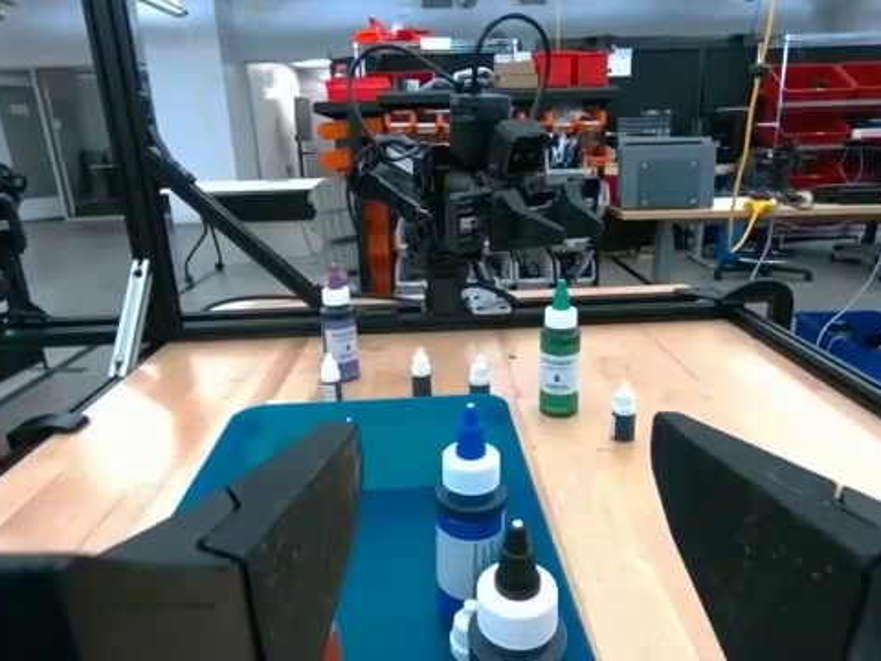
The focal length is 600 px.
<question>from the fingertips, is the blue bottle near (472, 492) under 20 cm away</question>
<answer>yes</answer>
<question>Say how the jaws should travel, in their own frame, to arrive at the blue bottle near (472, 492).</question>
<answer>0.1 cm left / 10.6 cm down / 13.0 cm forward</answer>
